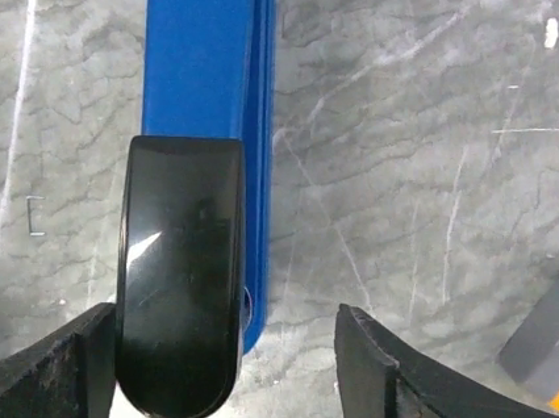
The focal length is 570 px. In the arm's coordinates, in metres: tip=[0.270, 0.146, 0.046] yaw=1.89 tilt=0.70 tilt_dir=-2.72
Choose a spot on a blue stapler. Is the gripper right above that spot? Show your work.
Blue stapler: at (195, 242)
Going straight down, the gripper lands at: (227, 321)
Error right in the picture: about -0.004 m
Error up in the picture: about 0.025 m
Picture right, in the arm's axes = (cos(yaw), sin(yaw)) = (cos(1.89), sin(1.89)) = (-0.314, 0.949)
Picture up, in the arm's axes = (-sin(yaw), cos(yaw)) = (-0.949, -0.314)
Move = error right * picture right + error up * picture up = -0.004 * (-0.314, 0.949) + 0.025 * (-0.949, -0.314) = (-0.022, -0.012) m
Goal = tip + move = (0.270, 0.146) + (-0.022, -0.012) = (0.248, 0.134) m
Length of the move = sqrt((-0.022)^2 + (-0.012)^2) = 0.025 m
Lined up (within 0.02 m)? 0.025 >= 0.02, so no
